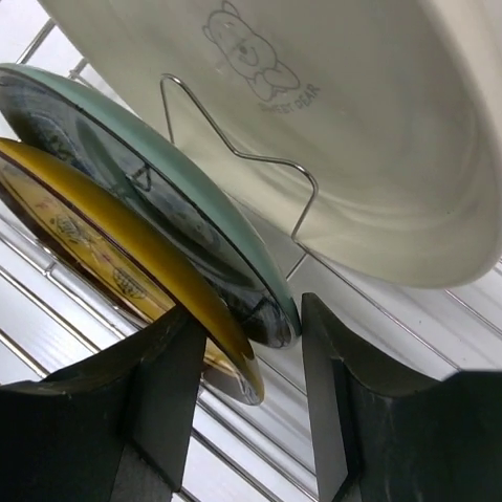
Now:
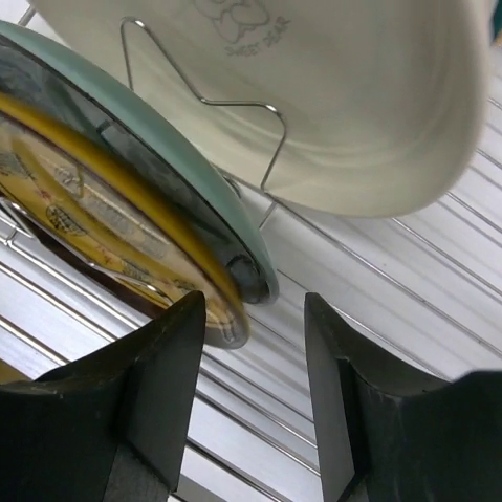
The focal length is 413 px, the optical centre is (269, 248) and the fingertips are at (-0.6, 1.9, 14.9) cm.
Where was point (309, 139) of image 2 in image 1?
[343, 194]
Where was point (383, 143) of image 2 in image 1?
[415, 208]
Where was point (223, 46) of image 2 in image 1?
[257, 102]
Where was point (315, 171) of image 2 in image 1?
[348, 226]
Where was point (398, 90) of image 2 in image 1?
[430, 163]
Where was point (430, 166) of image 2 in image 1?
[466, 242]
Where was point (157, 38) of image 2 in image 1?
[193, 94]
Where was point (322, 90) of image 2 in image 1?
[353, 153]
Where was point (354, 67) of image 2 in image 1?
[385, 137]
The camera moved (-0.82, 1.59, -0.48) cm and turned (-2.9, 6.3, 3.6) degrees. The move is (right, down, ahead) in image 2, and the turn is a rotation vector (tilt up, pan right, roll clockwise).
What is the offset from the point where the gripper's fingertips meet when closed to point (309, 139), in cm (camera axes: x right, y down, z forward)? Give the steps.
Same point in image 1: (343, 194)
Lens distortion: small
Corrected for the turn = (343, 194) rotated by (2.9, -6.3, -3.6) degrees = (293, 170)
Parallax in y = 170 - 139 = 31 px
Pixels from centre = 170 - 248 = -78 px
Depth = (focal length * move down - pixels from centre * move ahead) / parallax = (413 * 1.59 - (-78) * (-0.48)) / 31 = (656.67 - 37.44) / 31 = 619.23 / 31 = 20.0 cm
Right of the camera = (x - centre x) * depth / focal length = (309 - 269) * 20.0 / 413 = 1.9 cm
Down from the camera = (y - centre y) * depth / focal length = (139 - 248) * 20.0 / 413 = -5.3 cm
Offset = (right, down, depth) - fingertips = (1.9, -5.3, 20.0) - (-0.6, 1.9, 14.9) = (2.5, -7.2, 5.1) cm
Would the fingertips close on that exact spot? no
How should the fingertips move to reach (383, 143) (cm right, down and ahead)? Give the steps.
Same point in image 1: (415, 208)
Lens distortion: small
Corrected for the turn = (415, 208) rotated by (2.9, -6.3, -3.6) degrees = (363, 181)
Parallax in y = 181 - 143 = 38 px
Pixels from centre = 181 - 248 = -67 px
Depth = (focal length * move down - pixels from centre * move ahead) / parallax = (413 * 1.59 - (-67) * (-0.48)) / 38 = (656.67 - 32.16) / 38 = 624.51 / 38 = 16.4 cm
Right of the camera = (x - centre x) * depth / focal length = (383 - 269) * 16.4 / 413 = 4.5 cm
Down from the camera = (y - centre y) * depth / focal length = (143 - 248) * 16.4 / 413 = -4.2 cm
Offset = (right, down, depth) - fingertips = (4.5, -4.2, 16.4) - (-0.6, 1.9, 14.9) = (5.1, -6.1, 1.5) cm
Would the fingertips close on that exact spot? no
